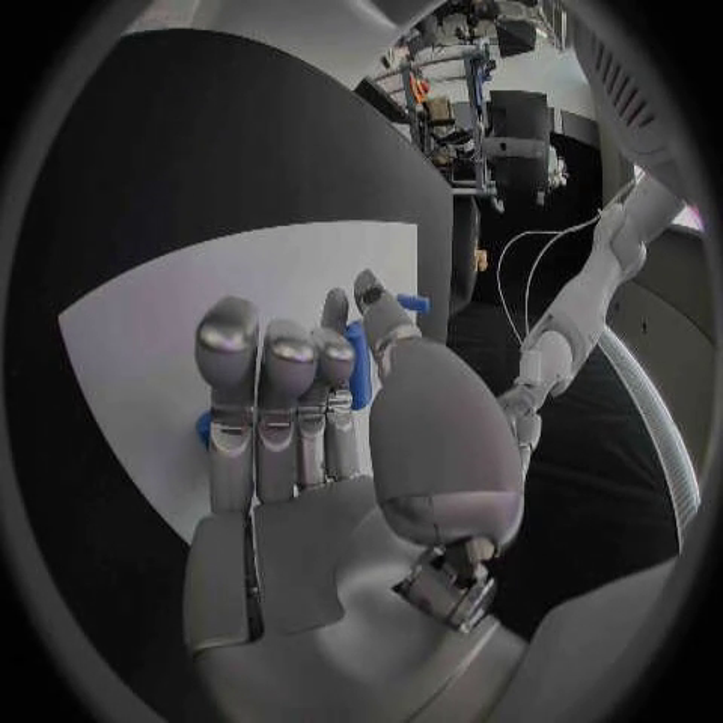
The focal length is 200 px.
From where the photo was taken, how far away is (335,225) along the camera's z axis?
0.502 feet

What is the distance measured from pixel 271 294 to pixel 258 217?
0.130 feet

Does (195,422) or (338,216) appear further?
(338,216)

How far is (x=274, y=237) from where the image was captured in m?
0.113

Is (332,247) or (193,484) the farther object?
(332,247)

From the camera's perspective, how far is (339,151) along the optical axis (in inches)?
5.61

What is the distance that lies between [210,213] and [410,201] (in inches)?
11.50

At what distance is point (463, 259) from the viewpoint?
1.205 meters

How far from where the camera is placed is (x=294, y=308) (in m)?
0.135

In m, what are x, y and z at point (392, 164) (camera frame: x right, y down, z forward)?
(0.049, -0.207, 0.217)

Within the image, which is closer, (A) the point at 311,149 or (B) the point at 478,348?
(A) the point at 311,149

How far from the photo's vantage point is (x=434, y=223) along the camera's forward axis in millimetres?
400

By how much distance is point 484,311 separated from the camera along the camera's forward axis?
246.8cm

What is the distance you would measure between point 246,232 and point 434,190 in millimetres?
448

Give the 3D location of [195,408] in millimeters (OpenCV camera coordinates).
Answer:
(-88, 21, 89)

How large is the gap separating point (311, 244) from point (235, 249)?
5.8cm

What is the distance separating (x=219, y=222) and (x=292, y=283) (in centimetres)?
5.8

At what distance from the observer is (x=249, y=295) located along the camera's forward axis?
0.350 ft

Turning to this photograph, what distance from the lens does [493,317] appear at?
2.282 metres

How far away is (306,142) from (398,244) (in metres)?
0.167

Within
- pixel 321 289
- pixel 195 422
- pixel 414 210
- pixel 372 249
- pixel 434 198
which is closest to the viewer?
pixel 195 422

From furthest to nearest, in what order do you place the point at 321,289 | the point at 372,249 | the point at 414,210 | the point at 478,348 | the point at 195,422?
the point at 478,348 → the point at 414,210 → the point at 372,249 → the point at 321,289 → the point at 195,422

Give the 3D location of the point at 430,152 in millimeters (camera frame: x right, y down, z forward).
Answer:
(467, -1036, 955)
